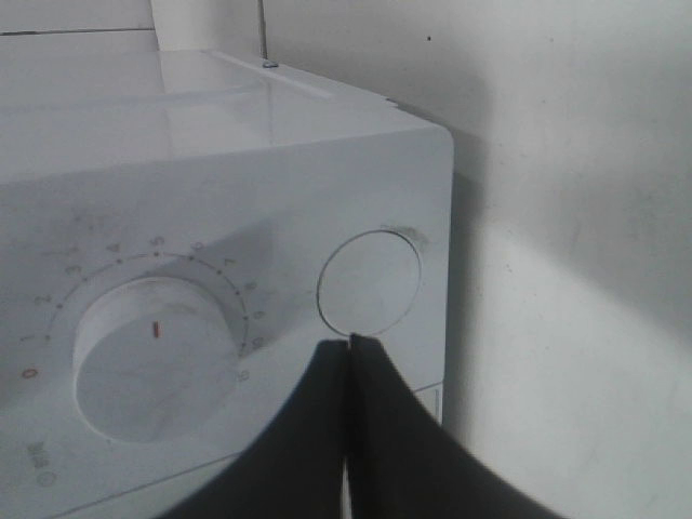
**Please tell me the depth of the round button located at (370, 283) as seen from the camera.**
6.4 in

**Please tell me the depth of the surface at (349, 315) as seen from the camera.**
6.4 in

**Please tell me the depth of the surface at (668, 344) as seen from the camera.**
4.9 in

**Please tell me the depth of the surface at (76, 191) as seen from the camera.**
4.8 in

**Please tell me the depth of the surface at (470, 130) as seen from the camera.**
7.0 in

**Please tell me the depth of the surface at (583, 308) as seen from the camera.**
5.8 in

